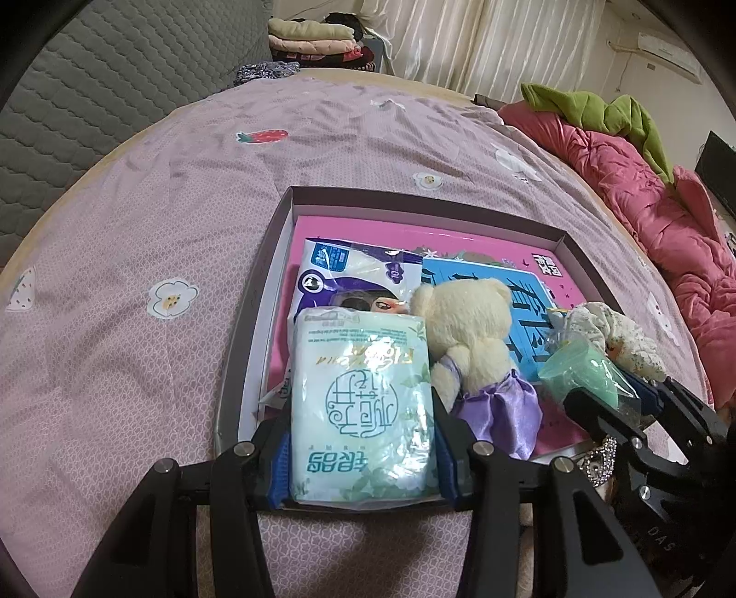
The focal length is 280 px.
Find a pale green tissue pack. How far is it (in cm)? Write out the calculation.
Location: (364, 391)
Edges: (290, 407), (433, 408)
Size in pixels = √((433 − 290)² + (408 − 407)²) = 143 px
True size ≈ 5.1 cm
Distance = focal length × true size / size in pixels = 280 × 5.1 / 143 = 10.0 cm
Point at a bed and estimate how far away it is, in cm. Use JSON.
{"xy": [138, 239], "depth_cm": 17.8}
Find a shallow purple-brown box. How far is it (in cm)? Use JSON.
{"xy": [414, 198], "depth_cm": 23.6}
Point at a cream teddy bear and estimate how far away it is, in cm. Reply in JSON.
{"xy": [465, 322], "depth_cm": 13.1}
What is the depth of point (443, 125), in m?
0.47
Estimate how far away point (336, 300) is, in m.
0.16
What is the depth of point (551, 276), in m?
0.24
